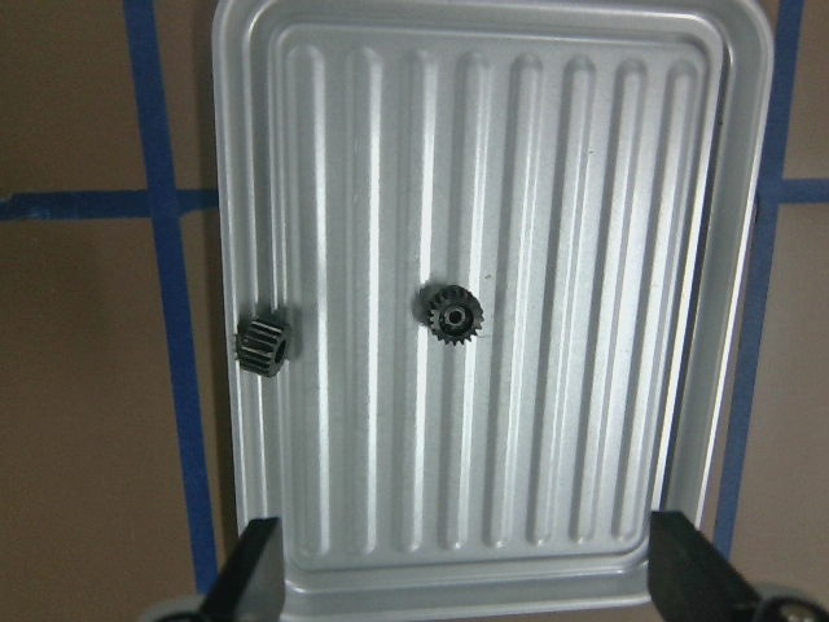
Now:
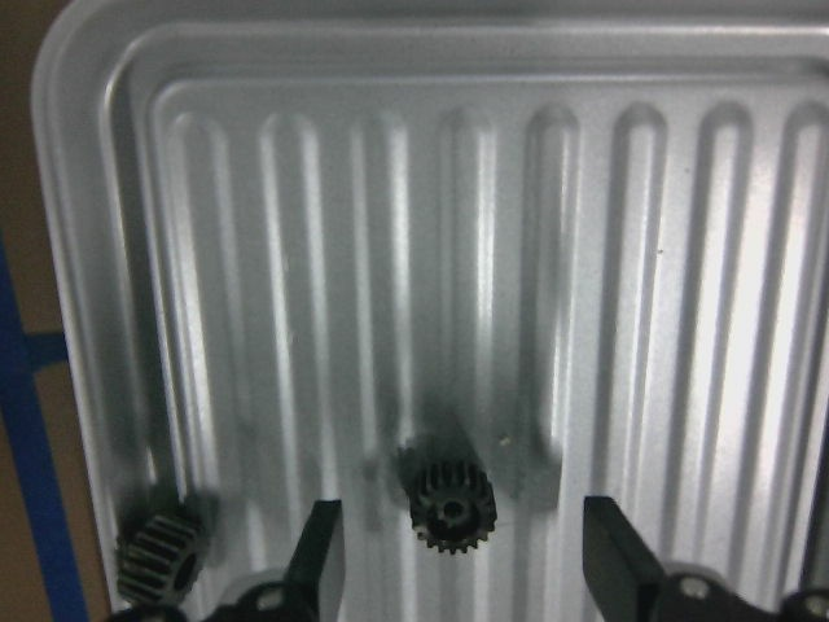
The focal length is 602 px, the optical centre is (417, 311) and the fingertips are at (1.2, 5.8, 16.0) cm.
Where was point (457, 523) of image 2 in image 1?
[458, 326]
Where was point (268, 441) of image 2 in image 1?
[335, 270]
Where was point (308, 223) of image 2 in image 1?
[371, 122]
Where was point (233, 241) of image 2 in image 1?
[323, 131]
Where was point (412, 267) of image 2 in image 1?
[435, 155]
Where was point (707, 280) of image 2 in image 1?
[619, 172]
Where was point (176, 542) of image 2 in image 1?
[275, 333]
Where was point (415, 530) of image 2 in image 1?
[429, 330]
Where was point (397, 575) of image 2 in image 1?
[414, 370]
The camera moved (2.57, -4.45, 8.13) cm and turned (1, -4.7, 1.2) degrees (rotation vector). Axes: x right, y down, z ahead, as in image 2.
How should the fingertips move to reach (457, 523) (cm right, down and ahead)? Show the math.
Same point in image 1: (458, 326)
Lens distortion: small
Without the rotation = (458, 326) rotated by (-1, 4.7, -1.2) degrees = (508, 335)
Shift in y = 335 - 523 = -188 px
Pixels from centre = 335 - 311 = 24 px
Depth = (focal length × move down - pixels from centre × move ahead) / shift = (602 × (-4.45) - 24 × 8.13) / (-188) = (-2678.9 - 195.12) / (-188) = -2874.02 / (-188) = 15.3 cm
Right of the camera = (x - centre x) × depth / focal length = (457 - 417) × 15.3 / 602 = 1.0 cm
Down from the camera = (y - centre y) × depth / focal length = (523 - 311) × 15.3 / 602 = 5.4 cm
From the fingertips = (right, down, depth) - fingertips = (1.0, 5.4, 15.3) - (1.2, 5.8, 16.0) = (-0.2, -0.4, -0.7) cm
Is that point where the fingertips would close? yes
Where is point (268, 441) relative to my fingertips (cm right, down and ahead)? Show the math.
Same point in image 1: (335, 270)
Lens distortion: small
Without the rotation = (335, 270) rotated by (-1, 4.7, -1.2) degrees = (384, 282)
Shift in y = 282 - 441 = -159 px
Pixels from centre = 282 - 311 = -29 px
Depth = (focal length × move down - pixels from centre × move ahead) / shift = (602 × (-4.45) - (-29) × 8.13) / (-159) = (-2678.9 - (-235.77)) / (-159) = -2443.13 / (-159) = 15.4 cm
Right of the camera = (x - centre x) × depth / focal length = (268 - 417) × 15.4 / 602 = -3.8 cm
Down from the camera = (y - centre y) × depth / focal length = (441 - 311) × 15.4 / 602 = 3.3 cm
From the fingertips = (right, down, depth) - fingertips = (-3.8, 3.3, 15.4) - (1.2, 5.8, 16.0) = (-5.0, -2.5, -0.6) cm
Is that point where the fingertips would close? no
